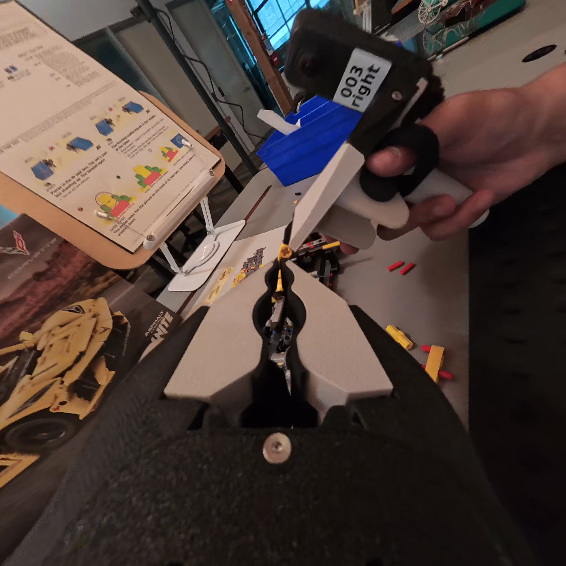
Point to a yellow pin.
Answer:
(399, 336)

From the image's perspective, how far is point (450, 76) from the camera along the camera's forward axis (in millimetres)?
477

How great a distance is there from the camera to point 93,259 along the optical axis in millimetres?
362

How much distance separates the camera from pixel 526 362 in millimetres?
136

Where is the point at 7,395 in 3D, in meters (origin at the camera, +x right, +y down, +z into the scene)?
(-0.331, 0.135, 0.285)

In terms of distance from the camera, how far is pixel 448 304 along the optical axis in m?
0.200

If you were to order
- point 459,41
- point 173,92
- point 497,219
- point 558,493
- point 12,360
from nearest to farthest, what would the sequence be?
1. point 558,493
2. point 497,219
3. point 12,360
4. point 459,41
5. point 173,92

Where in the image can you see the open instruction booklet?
(245, 269)

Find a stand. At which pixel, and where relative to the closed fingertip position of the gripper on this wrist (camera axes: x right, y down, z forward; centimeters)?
(202,259), offset (-19.7, -4.2, 42.6)

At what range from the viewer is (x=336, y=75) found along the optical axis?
185 millimetres

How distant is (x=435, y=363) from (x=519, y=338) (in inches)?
1.96

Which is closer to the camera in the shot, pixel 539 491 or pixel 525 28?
pixel 539 491

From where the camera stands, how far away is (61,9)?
2848mm

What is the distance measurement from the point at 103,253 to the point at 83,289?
7.2 centimetres

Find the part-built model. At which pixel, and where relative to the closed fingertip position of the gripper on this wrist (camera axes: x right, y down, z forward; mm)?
(318, 260), offset (48, -16, 164)

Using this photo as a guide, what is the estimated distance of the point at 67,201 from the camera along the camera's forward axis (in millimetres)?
384

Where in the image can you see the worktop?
(383, 294)

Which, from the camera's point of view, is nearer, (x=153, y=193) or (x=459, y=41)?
(x=153, y=193)

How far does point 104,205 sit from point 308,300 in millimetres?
463

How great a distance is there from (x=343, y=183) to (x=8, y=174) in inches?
20.19

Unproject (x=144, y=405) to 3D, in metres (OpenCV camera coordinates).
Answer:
(-0.036, 0.032, 0.061)

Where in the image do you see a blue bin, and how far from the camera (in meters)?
[306, 144], 0.481 meters

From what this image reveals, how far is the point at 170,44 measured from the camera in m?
0.630
